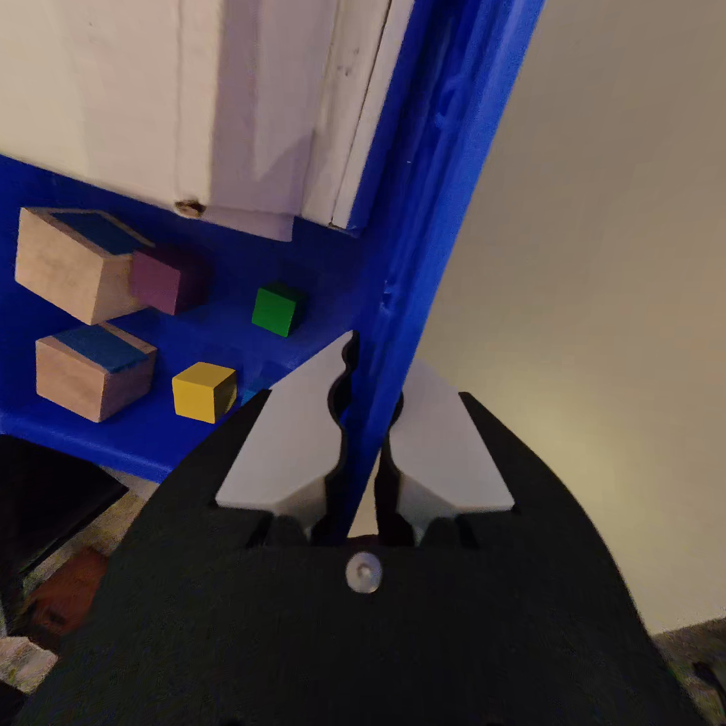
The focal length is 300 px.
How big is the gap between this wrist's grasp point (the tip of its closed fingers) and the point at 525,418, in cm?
10.9

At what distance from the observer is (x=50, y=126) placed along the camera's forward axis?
7.3cm

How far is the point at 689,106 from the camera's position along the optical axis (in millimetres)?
116

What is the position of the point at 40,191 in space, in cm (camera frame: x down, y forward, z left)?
(-8.3, 14.8, 15.7)

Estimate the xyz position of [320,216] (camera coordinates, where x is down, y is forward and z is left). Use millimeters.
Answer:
(-53, 111, 16)

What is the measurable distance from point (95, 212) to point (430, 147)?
158mm

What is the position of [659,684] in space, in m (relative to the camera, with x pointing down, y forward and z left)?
(0.044, 0.042, -0.041)

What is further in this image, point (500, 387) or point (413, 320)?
point (500, 387)

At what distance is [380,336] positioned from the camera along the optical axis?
0.311 feet

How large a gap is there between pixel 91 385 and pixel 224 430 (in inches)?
5.21

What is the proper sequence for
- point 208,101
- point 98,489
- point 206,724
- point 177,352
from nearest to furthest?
point 206,724 < point 208,101 < point 177,352 < point 98,489

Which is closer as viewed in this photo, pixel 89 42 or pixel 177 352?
pixel 89 42

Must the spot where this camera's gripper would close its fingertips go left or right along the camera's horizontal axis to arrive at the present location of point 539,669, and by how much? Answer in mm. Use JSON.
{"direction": "right", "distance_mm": 23}

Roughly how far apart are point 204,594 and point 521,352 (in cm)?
16.5

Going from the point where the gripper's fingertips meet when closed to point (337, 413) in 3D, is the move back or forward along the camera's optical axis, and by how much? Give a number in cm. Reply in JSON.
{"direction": "back", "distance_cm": 4.8}

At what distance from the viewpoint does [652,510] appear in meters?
0.19

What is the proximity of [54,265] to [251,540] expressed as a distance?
0.15 m

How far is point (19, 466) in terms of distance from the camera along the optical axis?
28.2 cm

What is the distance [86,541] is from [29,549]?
6.056ft

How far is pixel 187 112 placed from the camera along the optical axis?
0.213 feet

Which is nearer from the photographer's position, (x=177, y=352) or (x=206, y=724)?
(x=206, y=724)

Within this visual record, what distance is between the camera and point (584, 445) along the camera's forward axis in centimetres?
18.0

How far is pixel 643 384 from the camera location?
160mm

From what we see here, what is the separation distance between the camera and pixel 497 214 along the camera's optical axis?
140 mm

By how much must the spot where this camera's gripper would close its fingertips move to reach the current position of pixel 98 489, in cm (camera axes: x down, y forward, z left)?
(16.2, 20.3, 31.0)

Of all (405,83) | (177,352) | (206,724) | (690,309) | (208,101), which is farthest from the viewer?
(177,352)
